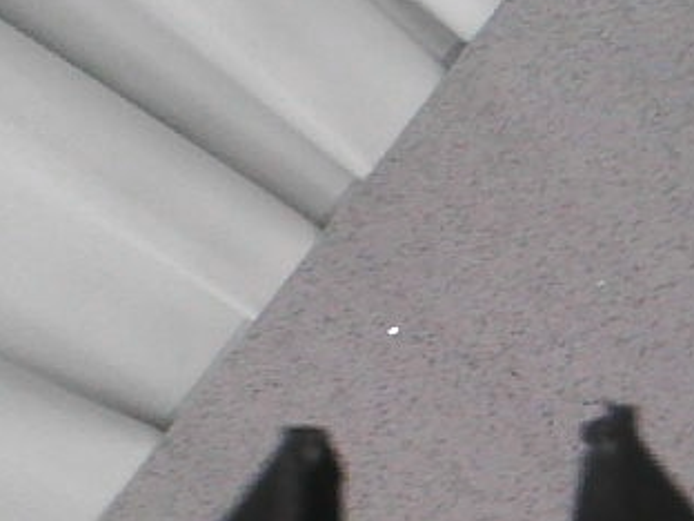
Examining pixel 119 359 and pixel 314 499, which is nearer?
pixel 314 499

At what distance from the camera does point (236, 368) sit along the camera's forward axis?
0.687m

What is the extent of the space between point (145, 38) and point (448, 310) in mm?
220

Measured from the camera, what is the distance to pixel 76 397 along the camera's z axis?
667 mm

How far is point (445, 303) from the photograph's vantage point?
0.615 meters

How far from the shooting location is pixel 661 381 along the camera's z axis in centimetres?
51.8

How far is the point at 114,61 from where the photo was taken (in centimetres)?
59.5

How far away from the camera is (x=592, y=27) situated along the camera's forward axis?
25.35 inches

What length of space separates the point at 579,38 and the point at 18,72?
0.317 metres

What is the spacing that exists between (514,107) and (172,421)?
0.940 ft

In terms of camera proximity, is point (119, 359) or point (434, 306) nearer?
point (434, 306)

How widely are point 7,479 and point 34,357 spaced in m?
0.067

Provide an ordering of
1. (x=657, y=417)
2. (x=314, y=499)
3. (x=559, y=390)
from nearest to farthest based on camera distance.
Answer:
(x=314, y=499) < (x=657, y=417) < (x=559, y=390)

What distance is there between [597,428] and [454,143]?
0.701 feet

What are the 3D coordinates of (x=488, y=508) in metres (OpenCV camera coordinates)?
(0.070, 0.122, 0.543)

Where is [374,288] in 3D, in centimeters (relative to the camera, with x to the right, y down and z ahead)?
(1.7, 1.6, 65.1)

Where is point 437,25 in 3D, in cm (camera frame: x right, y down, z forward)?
(5.8, -15.2, 70.1)

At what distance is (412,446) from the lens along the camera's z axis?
58.5cm

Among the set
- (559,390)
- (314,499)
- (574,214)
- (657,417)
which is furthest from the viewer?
(574,214)

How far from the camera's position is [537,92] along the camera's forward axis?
25.48 inches

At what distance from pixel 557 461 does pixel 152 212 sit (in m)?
0.254

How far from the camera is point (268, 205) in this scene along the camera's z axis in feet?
2.201

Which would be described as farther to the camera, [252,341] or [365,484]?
[252,341]
